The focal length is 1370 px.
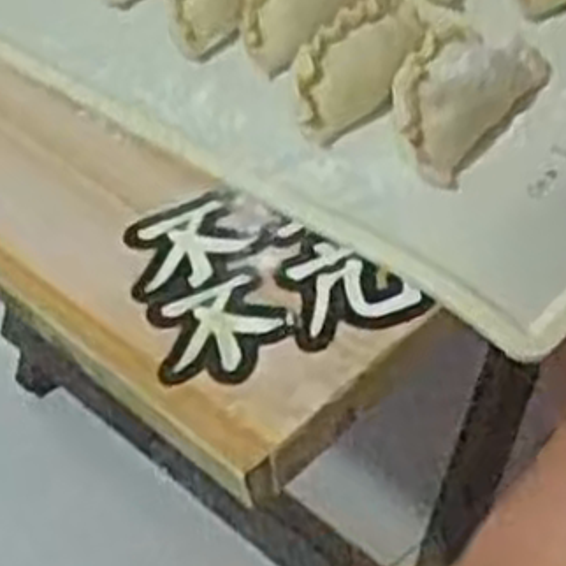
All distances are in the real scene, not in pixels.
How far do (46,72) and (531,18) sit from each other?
164 mm

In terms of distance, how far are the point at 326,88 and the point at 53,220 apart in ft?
0.30

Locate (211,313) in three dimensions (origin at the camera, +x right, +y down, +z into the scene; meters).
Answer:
(-0.019, 0.008, 0.376)

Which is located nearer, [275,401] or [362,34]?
[275,401]

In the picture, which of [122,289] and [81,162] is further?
[81,162]

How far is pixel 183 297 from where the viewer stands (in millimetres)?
383

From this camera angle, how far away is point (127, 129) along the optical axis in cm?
44.0

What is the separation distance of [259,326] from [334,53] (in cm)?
9.6

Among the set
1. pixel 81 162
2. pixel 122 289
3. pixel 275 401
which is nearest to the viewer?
pixel 275 401

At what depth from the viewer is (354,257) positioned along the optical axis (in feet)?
1.25

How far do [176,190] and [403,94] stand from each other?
0.242ft

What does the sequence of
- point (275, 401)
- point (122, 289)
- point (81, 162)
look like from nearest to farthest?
1. point (275, 401)
2. point (122, 289)
3. point (81, 162)

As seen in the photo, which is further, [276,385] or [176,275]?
[176,275]

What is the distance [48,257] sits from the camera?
1.312 feet

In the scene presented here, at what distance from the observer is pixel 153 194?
41.2 centimetres

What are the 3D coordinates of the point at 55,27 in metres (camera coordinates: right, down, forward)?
(-0.080, -0.090, 0.486)

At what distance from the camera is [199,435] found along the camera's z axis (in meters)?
0.35

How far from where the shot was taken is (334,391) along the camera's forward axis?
350 millimetres

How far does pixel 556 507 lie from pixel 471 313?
5.9 centimetres

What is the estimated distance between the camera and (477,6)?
0.45 metres

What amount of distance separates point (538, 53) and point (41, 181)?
15.8 centimetres

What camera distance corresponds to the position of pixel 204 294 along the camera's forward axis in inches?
15.03

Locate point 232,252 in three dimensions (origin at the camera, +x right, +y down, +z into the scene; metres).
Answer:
(-0.014, -0.009, 0.391)
